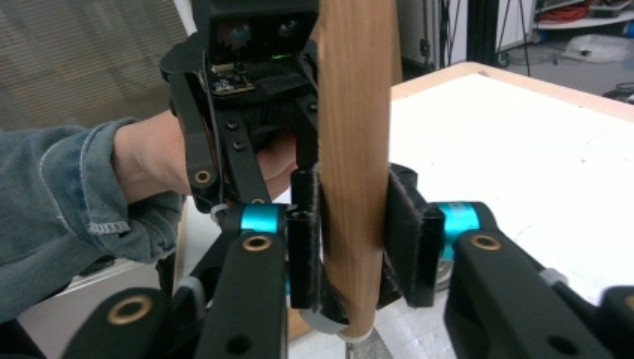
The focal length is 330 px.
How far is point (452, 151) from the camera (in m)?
0.385
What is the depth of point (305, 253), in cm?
7.5
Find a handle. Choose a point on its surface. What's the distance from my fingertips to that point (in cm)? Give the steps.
Where the fingertips would meet: at (343, 197), depth ≈ 11.2 cm
Handle: at (356, 150), depth ≈ 8.1 cm
Ahead = object depth − fingertip depth = 8.1 − 11.2 = -3.1 cm
Right of the fingertips ≈ 0.1 cm
Down from the fingertips ≈ -1.4 cm
Straight-line distance = √(ahead² + right² + down²) = √((-3.1)² + 0.1² + (-1.4)²) = 3.4 cm
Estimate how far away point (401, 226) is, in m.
0.082
